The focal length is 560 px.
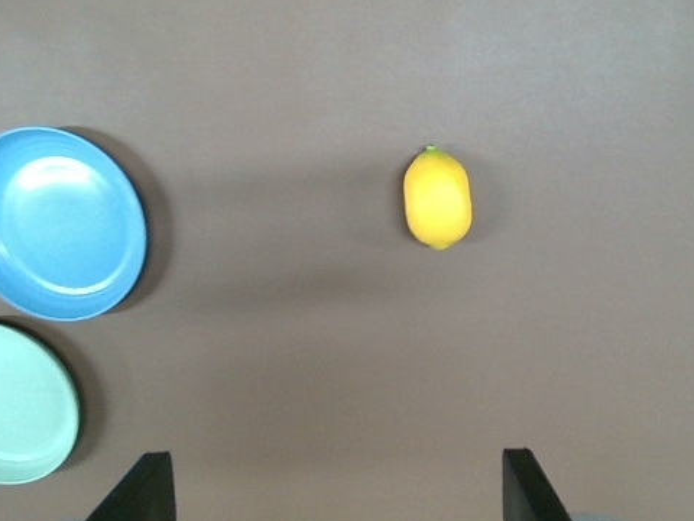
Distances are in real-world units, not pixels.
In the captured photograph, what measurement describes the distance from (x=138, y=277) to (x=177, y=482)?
252mm

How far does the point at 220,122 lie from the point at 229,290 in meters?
0.169

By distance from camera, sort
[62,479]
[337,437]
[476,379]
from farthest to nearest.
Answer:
[62,479], [337,437], [476,379]

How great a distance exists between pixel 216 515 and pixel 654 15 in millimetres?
683

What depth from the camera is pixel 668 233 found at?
502 millimetres

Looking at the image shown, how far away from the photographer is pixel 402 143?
0.521 m

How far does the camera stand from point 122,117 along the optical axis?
0.557m

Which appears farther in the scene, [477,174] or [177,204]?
[177,204]

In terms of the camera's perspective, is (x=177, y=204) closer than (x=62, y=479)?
Yes

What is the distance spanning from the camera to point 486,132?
50.6cm

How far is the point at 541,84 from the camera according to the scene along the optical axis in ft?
1.602

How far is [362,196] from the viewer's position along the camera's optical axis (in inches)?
21.21

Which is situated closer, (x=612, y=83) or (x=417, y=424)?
(x=612, y=83)

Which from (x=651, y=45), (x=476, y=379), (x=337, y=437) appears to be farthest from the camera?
(x=337, y=437)

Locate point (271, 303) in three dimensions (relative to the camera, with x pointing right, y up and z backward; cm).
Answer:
(-7.7, -4.4, -58.1)

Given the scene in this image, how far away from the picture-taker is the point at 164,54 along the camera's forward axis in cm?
53.5

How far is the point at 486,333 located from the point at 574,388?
0.106 meters

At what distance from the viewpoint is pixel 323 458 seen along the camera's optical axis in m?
0.616

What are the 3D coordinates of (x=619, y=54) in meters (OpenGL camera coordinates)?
(0.238, 0.180, -0.472)

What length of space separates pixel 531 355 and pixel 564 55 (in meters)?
0.285

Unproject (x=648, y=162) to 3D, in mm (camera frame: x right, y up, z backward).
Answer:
(273, 89, -490)

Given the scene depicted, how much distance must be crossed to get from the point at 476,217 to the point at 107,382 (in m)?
0.440

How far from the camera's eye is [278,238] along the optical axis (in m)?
0.562
